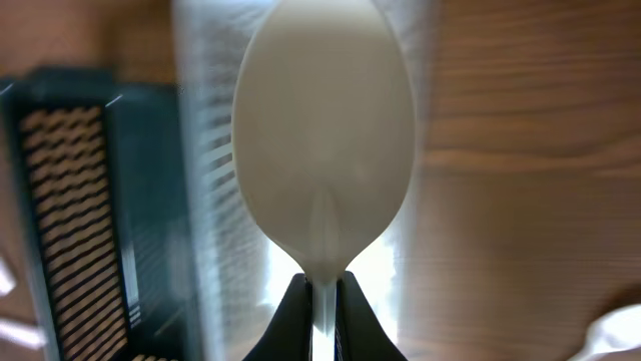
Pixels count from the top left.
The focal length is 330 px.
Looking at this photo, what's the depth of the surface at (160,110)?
0.280 m

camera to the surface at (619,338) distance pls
0.281 m

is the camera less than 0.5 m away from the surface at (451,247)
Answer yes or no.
yes

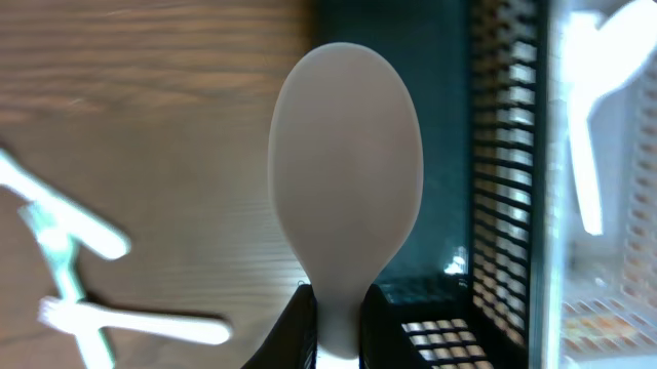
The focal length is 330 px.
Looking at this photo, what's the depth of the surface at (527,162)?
0.205 m

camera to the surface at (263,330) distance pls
0.297 m

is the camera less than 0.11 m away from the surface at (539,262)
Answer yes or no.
no

